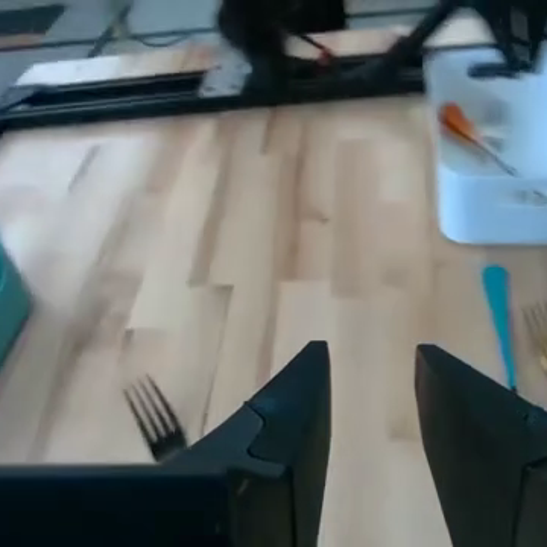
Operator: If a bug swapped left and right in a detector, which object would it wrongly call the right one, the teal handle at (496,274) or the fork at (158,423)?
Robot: The fork
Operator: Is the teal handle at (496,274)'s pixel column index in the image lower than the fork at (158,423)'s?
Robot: No
